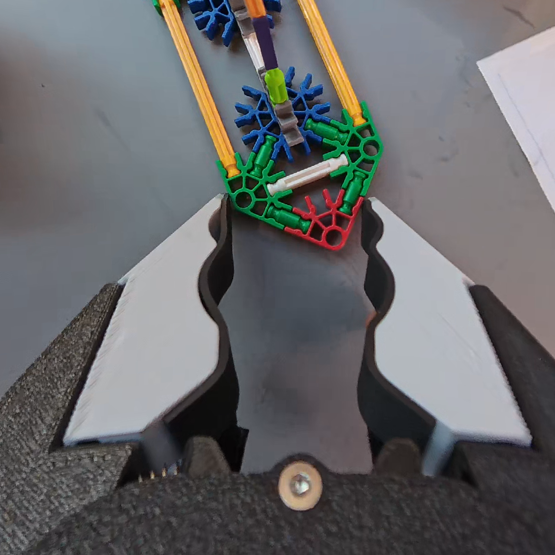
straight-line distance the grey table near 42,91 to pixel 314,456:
18.5 centimetres
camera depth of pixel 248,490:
5.5 centimetres
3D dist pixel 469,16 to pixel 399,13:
3.0 centimetres
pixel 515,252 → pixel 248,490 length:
14.4 centimetres
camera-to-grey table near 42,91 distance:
16.0 centimetres
